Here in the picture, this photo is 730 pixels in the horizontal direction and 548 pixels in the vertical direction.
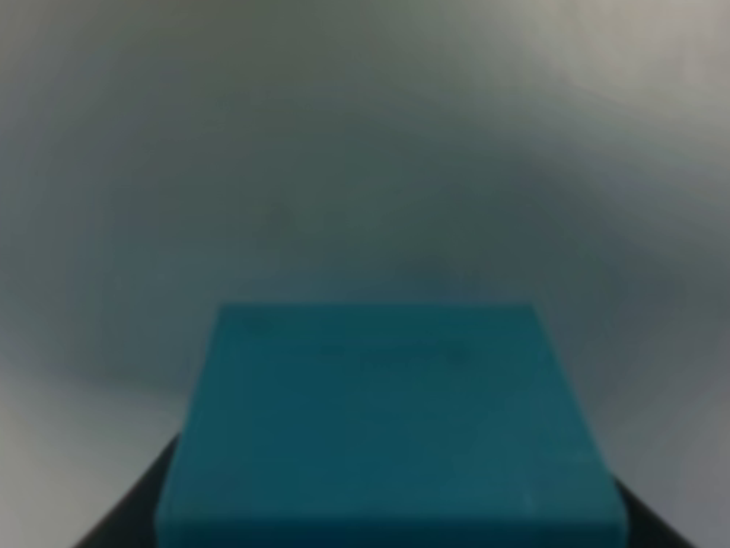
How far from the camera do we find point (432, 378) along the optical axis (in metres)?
0.108

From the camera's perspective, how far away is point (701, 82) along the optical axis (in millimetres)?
133

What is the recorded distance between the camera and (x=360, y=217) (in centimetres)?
14.5

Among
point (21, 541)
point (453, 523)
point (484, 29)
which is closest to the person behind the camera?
point (453, 523)

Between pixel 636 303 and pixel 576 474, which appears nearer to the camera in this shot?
pixel 576 474

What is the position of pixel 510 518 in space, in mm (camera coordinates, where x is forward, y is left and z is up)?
(86, -14, -23)

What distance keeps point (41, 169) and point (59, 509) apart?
0.233 ft

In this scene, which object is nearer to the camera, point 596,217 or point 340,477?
point 340,477

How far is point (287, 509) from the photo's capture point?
0.084 metres

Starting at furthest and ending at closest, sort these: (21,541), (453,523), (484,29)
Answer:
(21,541) → (484,29) → (453,523)

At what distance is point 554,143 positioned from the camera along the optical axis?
0.453 ft

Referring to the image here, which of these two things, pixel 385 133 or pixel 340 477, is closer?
pixel 340 477

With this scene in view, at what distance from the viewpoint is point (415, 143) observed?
0.457 feet

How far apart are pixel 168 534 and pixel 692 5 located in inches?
4.00

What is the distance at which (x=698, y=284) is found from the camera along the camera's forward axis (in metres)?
0.146

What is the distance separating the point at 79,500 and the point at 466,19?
117mm

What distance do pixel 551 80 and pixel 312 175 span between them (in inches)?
1.57

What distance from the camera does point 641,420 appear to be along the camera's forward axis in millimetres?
156

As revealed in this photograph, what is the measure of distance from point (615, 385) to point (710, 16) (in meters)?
0.062

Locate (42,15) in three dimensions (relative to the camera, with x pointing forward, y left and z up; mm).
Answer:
(134, 49, 39)

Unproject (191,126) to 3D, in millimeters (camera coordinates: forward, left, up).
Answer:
(140, 28, 24)

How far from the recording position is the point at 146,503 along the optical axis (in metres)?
0.099
